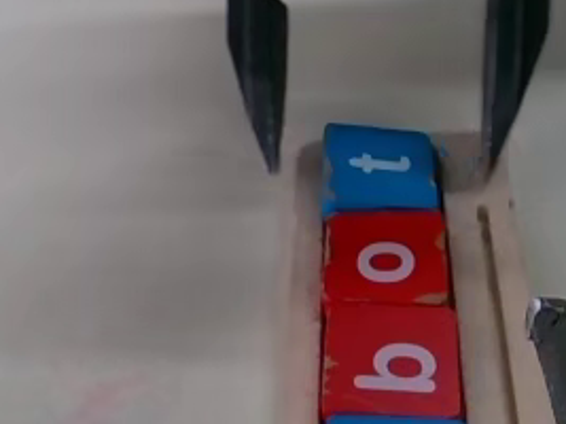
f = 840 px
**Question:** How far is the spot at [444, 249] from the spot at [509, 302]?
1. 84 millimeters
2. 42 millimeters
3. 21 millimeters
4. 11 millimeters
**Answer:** 3.

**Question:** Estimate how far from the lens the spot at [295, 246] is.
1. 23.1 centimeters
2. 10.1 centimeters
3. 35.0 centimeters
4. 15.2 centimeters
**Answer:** 1.

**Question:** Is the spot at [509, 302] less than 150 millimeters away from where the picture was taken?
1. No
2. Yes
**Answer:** 1.

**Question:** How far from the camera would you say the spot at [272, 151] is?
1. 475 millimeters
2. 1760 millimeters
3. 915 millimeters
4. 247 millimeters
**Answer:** 4.

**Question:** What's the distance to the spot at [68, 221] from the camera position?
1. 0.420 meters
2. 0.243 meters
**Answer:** 2.

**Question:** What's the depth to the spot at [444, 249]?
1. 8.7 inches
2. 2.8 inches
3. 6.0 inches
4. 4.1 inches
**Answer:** 1.

